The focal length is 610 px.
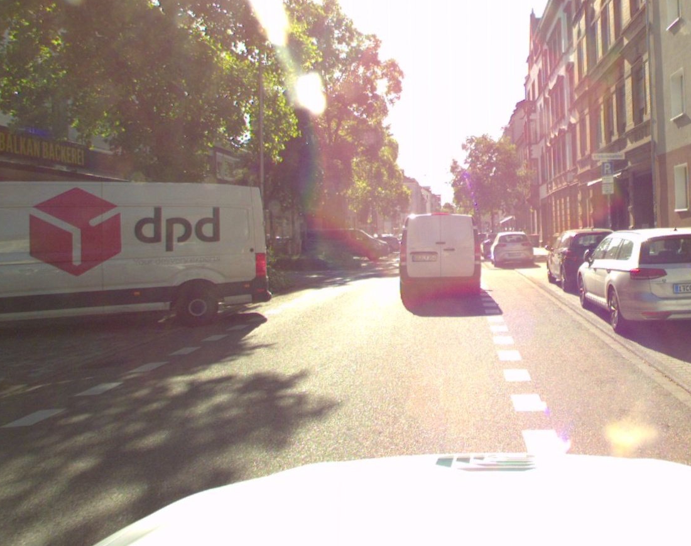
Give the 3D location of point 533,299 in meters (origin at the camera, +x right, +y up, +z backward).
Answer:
(4.03, -0.57, -12.47)

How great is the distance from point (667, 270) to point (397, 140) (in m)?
39.2

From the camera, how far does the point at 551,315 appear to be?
10125mm

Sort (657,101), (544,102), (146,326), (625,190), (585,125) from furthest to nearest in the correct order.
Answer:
(544,102) > (585,125) > (625,190) > (657,101) > (146,326)

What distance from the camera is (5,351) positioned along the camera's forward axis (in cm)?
1014

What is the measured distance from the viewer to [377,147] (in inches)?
1633

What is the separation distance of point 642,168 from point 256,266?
15.5 m

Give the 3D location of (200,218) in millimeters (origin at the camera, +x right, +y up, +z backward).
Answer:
(-2445, 999, -11724)

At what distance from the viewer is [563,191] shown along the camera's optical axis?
37.0 meters

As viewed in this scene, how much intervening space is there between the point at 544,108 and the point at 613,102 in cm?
2066

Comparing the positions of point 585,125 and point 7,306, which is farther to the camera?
point 585,125

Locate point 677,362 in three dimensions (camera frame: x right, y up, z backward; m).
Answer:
(3.72, -1.02, -6.29)

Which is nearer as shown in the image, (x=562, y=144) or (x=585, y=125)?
(x=585, y=125)

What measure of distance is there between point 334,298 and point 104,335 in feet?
16.7

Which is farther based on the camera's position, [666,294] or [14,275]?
[14,275]

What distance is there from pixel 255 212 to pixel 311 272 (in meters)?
14.1

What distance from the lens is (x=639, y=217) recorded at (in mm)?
21664

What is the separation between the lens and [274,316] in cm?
1198

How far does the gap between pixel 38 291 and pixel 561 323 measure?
27.7ft

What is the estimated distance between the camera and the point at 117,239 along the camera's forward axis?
1142 centimetres

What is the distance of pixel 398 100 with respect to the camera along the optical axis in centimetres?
4359

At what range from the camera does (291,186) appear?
99.2 ft

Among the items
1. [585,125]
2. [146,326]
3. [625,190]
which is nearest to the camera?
[146,326]
